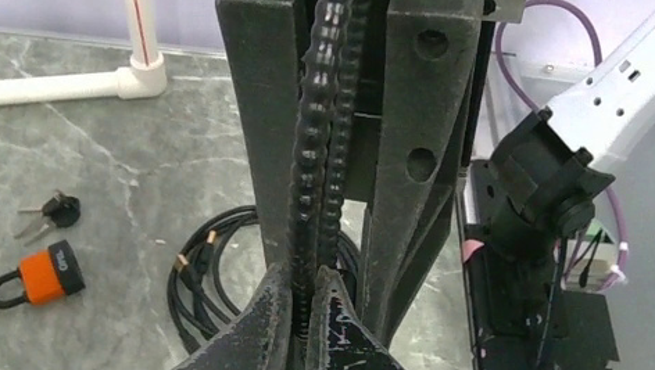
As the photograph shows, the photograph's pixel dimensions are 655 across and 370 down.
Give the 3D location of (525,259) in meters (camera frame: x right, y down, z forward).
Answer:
(0.180, 0.068, 0.539)

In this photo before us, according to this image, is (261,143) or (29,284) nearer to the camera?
(261,143)

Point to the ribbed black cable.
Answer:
(329, 81)

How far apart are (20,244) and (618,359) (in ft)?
1.751

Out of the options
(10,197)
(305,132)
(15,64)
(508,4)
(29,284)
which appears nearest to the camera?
(305,132)

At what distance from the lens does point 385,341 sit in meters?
0.188

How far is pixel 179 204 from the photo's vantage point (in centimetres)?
57.4

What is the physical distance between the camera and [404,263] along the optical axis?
7.11 inches

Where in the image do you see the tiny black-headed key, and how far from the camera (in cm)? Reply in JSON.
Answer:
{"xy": [60, 209], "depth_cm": 54.2}

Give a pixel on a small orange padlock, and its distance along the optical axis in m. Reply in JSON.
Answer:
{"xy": [46, 273], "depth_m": 0.491}

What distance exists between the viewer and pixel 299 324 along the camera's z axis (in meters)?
0.107

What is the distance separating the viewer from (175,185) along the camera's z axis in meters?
0.588

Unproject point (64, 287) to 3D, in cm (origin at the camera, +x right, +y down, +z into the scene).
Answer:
(-21.5, 8.4, 48.9)

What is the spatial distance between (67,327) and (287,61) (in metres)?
0.413

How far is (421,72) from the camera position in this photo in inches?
5.81

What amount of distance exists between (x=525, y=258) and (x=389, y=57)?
0.437 m

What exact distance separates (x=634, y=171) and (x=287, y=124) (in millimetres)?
606

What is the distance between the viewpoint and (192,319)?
1.602 ft

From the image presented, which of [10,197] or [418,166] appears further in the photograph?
[10,197]

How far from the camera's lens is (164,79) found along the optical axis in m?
0.651
